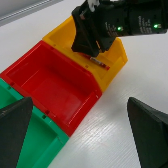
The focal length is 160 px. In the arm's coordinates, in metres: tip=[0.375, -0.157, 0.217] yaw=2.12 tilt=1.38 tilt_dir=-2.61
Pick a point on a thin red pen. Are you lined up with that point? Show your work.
Thin red pen: pixel (96, 60)
Spot straight below the gripper: (74, 138)
Error right in the picture ≈ 0.051 m
Error up in the picture ≈ 0.193 m
Picture right, in the arm's axes = (cos(yaw), sin(yaw)) = (cos(2.12), sin(2.12)) = (-0.522, 0.853)
Picture up, in the arm's axes = (-sin(yaw), cos(yaw)) = (-0.853, -0.522)
Move = error right × picture right + error up × picture up = 0.051 × (-0.522, 0.853) + 0.193 × (-0.853, -0.522) = (-0.191, -0.057) m
Goal = tip + move = (0.375, -0.157) + (-0.191, -0.057) = (0.184, -0.214) m
Length of the move = √((-0.191)² + (-0.057)²) = 0.199 m
Lined up (within 0.02 m)? 0.199 ≥ 0.02, so no
